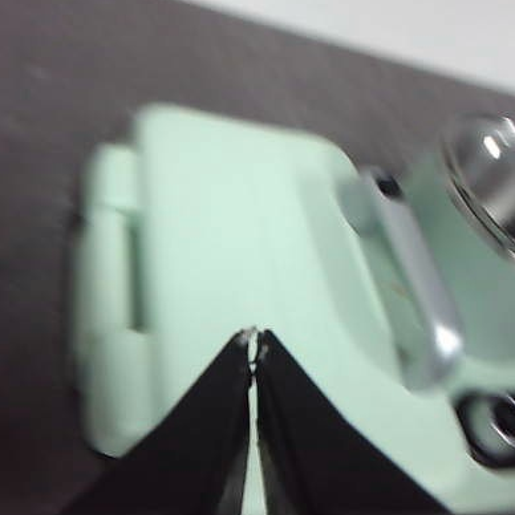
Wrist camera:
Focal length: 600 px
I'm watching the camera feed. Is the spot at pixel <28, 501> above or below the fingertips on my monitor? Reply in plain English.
The spot at pixel <28, 501> appears below the fingertips in the frame.
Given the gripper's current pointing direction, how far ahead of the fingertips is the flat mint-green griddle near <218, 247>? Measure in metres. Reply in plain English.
The approach depth from the fingertips to the flat mint-green griddle near <218, 247> is about 0.197 metres.
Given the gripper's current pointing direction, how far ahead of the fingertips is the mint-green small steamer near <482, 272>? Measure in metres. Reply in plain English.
The approach depth from the fingertips to the mint-green small steamer near <482, 272> is about 0.220 metres.
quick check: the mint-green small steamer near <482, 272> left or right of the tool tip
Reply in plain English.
Measured against the claw, the mint-green small steamer near <482, 272> lies right.
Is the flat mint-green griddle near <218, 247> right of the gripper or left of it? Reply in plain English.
To bring the tool in line with the flat mint-green griddle near <218, 247>, nudge it left.
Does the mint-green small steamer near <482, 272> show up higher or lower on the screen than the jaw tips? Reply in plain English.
In the photo, the mint-green small steamer near <482, 272> appears higher than the jaw tips.
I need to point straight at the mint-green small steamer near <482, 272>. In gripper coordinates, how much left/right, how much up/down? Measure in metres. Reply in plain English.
To line the gripper up with the mint-green small steamer near <482, 272> in its own frame, it should move 0.136 metres right and 0.093 metres down.
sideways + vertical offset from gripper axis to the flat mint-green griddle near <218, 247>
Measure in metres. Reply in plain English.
To center the flat mint-green griddle near <218, 247> on the tool axis, the gripper moves 0.020 metres left and 0.066 metres down.
